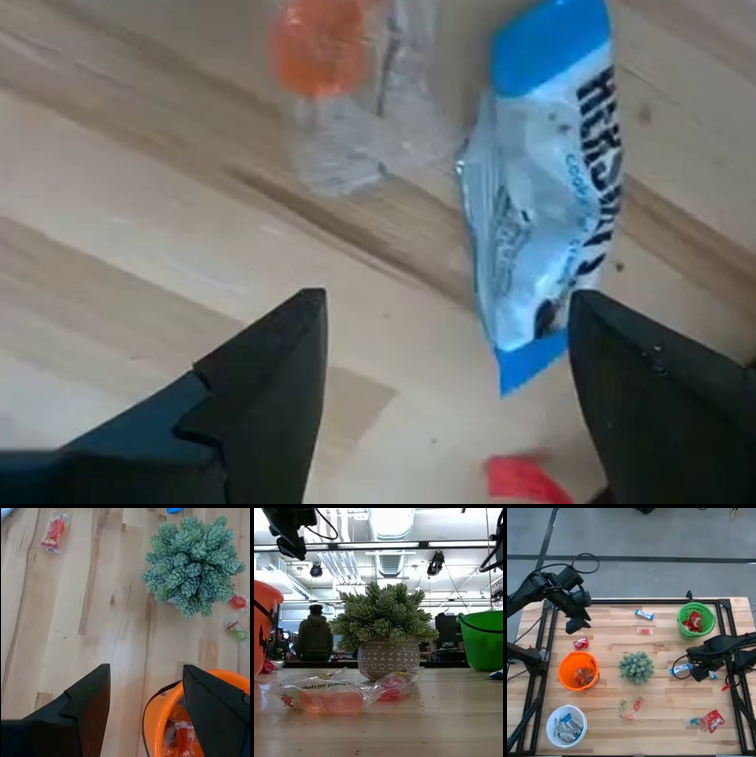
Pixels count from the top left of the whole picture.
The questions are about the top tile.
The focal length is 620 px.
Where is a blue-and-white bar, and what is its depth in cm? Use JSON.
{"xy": [548, 185], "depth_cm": 12.9}
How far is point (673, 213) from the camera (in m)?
0.149
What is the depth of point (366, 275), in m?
0.157
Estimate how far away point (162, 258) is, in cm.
15.3
